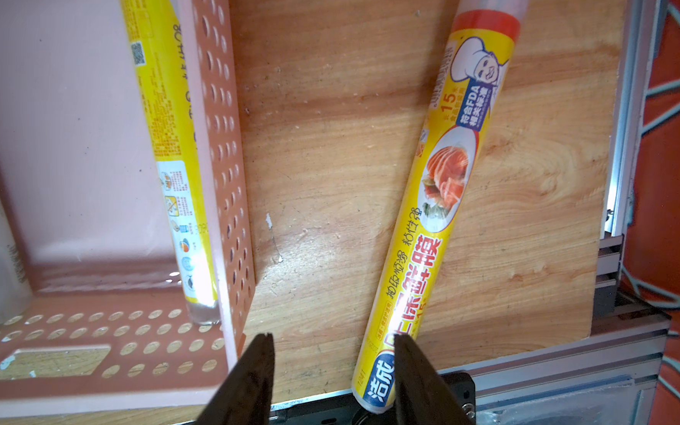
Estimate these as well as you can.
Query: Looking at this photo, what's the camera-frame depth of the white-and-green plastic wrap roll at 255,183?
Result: no white-and-green plastic wrap roll in view
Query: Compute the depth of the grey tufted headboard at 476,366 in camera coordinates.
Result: not visible
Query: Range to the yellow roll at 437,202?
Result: 17.8 cm
